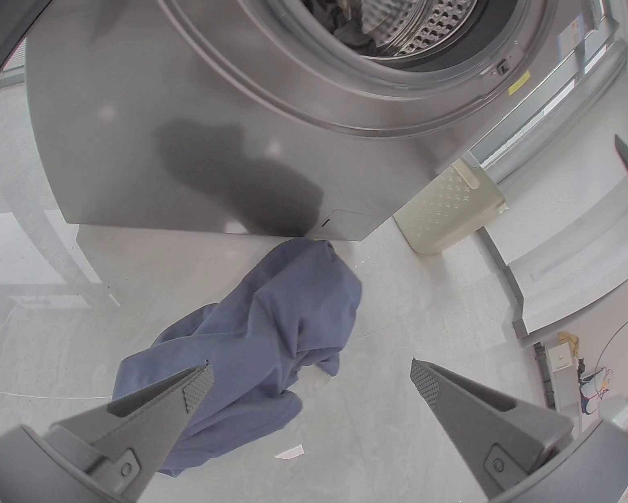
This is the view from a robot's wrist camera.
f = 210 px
- the small white scrap located at <290, 452> depth value: 22 centimeters
- the dark blue garment located at <275, 331> depth value: 26 centimeters
- the point at <432, 325> depth value: 57 centimeters
- the point at <183, 176> depth value: 22 centimeters
- the point at <382, 133> depth value: 26 centimeters
